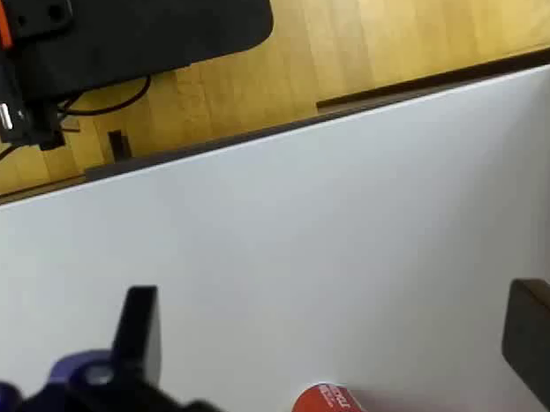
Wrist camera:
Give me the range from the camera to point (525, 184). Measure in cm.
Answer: 52 centimetres
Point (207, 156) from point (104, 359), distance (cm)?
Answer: 36 centimetres
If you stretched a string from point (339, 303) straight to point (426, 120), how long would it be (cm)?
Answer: 15 centimetres
